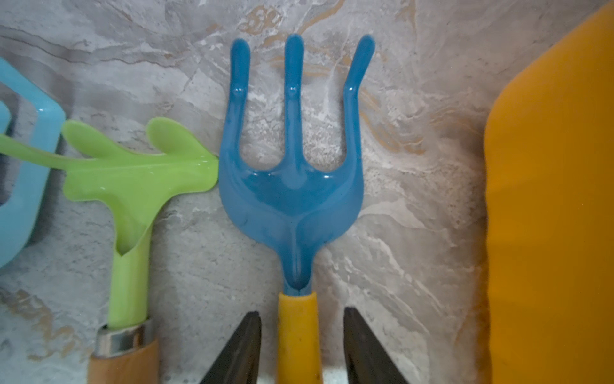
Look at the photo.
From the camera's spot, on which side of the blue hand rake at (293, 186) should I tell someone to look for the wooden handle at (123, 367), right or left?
left
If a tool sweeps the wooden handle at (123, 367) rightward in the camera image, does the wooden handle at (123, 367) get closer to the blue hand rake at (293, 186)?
yes
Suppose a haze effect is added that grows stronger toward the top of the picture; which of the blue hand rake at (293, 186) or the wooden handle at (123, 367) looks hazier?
the blue hand rake
